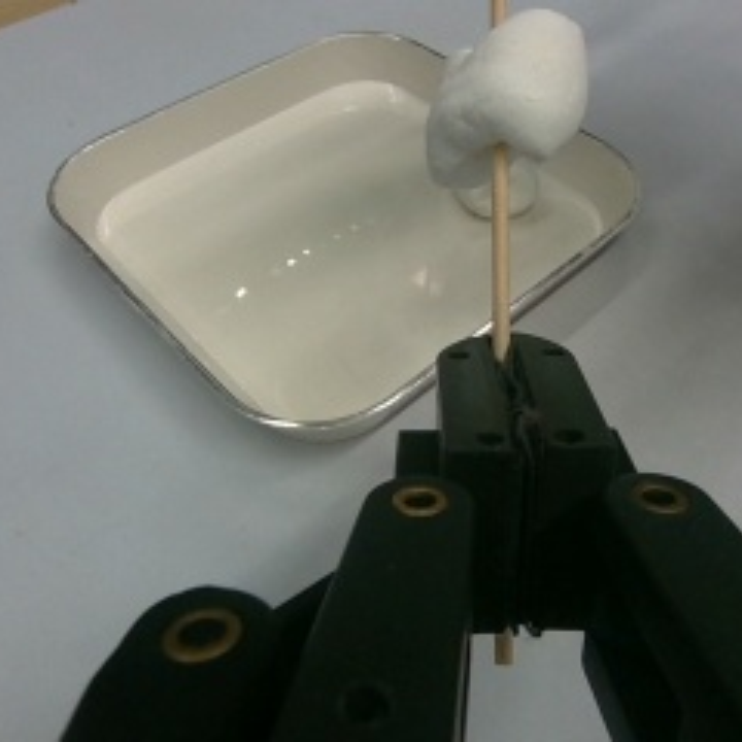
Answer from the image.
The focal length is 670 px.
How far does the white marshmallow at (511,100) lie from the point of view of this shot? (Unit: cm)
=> 11.4
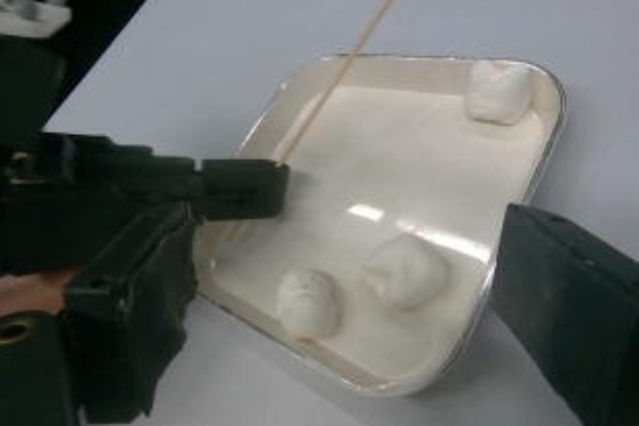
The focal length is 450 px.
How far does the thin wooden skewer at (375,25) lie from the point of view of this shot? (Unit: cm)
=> 28.4
